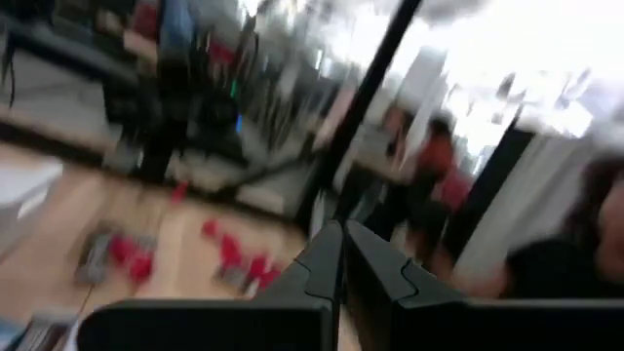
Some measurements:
<question>how far away is pixel x=33, y=49 from the camera in this shot
a: 32.0 in b: 14.7 in c: 6.8 in</question>
<answer>a</answer>
<question>In three-dimensional space, how far apart are pixel x=113, y=67 and pixel x=155, y=154?
a: 29.8 in b: 16.6 in</question>
<answer>b</answer>
<question>From this vantage point, how far off is pixel x=155, y=154?
a: 46.1 in b: 157.0 in c: 85.1 in d: 25.0 in</question>
<answer>d</answer>
<question>Do you think pixel x=113, y=67 or pixel x=110, y=277 is closer to the camera?
a: pixel x=110, y=277 b: pixel x=113, y=67</question>
<answer>a</answer>
<question>Based on this photo, what's the distance between pixel x=110, y=277 and pixel x=252, y=192?
a: 8.4 in b: 16.0 in</question>
<answer>b</answer>
<question>Does the camera see pixel x=552, y=74 from a shorter distance than pixel x=252, y=192?
a: Yes b: No</question>
<answer>b</answer>
<question>how far between pixel x=33, y=49 and pixel x=552, y=74
a: 172.8 in b: 361.1 in c: 119.6 in d: 249.8 in</question>
<answer>c</answer>
<question>how far away is pixel x=44, y=33 from the camera in this shot
a: 90.6 in b: 54.3 in c: 19.5 in d: 32.5 in</question>
<answer>d</answer>
